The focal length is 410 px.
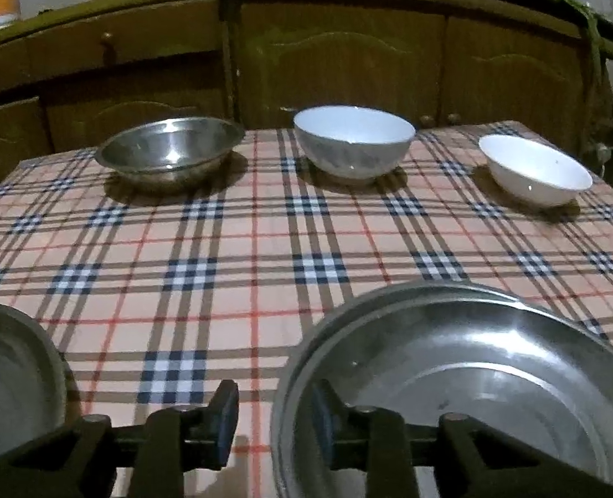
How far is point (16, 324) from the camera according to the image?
0.708 feet

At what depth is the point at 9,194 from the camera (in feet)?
1.392

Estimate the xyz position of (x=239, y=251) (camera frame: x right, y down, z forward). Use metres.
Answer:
(-0.054, 0.002, 0.330)

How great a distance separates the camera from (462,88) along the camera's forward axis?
702 millimetres

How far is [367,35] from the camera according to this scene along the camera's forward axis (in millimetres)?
645

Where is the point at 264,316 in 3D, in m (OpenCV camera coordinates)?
(-0.028, 0.044, 0.269)

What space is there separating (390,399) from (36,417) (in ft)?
0.653

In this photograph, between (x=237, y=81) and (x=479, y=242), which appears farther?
(x=237, y=81)

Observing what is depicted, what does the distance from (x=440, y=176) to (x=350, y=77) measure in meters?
0.313

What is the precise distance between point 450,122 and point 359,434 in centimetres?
75.2

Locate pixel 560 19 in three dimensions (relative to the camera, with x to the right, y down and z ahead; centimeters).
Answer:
(50.8, -46.9, 61.0)

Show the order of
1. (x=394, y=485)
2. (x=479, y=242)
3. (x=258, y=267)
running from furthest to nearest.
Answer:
(x=479, y=242) > (x=258, y=267) > (x=394, y=485)

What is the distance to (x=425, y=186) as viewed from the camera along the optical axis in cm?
44.9

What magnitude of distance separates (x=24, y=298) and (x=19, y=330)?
70 millimetres

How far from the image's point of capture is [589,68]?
65.8cm

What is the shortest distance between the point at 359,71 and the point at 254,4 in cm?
21.5

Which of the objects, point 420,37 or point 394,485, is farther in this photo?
point 420,37

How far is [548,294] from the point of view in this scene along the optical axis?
0.295m

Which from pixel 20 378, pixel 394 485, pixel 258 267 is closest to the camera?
pixel 394 485

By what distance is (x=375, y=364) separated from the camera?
0.730 ft

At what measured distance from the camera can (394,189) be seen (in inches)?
17.15

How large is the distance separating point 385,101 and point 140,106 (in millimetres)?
445

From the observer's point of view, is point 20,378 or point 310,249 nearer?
point 20,378
